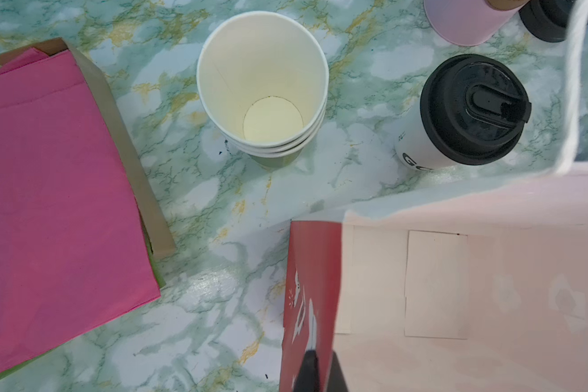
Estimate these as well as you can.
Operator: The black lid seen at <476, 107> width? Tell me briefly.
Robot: The width of the black lid seen at <476, 107> is 83 mm.
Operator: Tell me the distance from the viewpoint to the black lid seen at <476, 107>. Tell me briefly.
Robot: Measured from the camera, the black lid seen at <476, 107> is 238 mm away.
